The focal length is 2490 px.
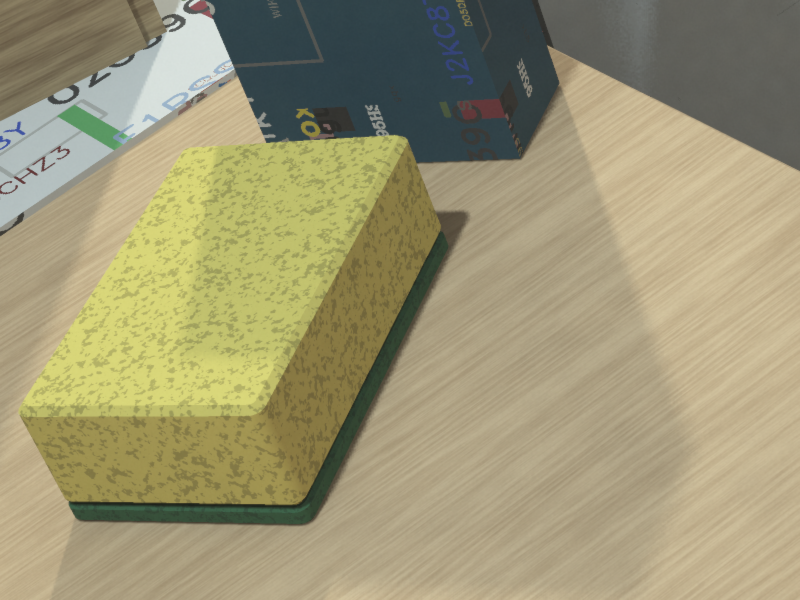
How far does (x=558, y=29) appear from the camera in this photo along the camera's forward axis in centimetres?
164.7

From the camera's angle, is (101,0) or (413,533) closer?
(413,533)

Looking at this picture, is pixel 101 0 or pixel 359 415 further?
pixel 101 0

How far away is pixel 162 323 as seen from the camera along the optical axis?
65.8cm

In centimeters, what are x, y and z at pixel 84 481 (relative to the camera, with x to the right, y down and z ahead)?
(-8.4, 4.8, 65.8)

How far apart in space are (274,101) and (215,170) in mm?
57

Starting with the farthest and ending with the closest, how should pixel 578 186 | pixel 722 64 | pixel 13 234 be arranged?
pixel 722 64 → pixel 13 234 → pixel 578 186

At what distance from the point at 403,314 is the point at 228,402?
0.083 m

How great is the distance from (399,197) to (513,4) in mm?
83

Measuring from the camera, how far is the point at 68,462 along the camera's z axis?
655 mm

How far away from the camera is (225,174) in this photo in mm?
707

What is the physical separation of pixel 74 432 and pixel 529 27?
0.196m

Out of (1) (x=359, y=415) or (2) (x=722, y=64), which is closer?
(1) (x=359, y=415)

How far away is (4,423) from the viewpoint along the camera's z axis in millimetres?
719

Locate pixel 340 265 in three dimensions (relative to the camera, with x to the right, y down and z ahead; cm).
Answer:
(-1.6, -0.9, 65.6)

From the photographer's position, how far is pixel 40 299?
0.764 m

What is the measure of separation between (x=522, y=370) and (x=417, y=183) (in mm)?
69

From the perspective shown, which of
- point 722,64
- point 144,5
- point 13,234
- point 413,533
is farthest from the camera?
point 722,64

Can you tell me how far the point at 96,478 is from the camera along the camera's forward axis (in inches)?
25.82

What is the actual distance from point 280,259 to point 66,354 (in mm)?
62

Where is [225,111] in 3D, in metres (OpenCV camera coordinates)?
(-0.057, -0.062, 0.817)

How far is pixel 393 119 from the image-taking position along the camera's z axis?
747mm

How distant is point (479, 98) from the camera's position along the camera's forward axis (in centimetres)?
72.9
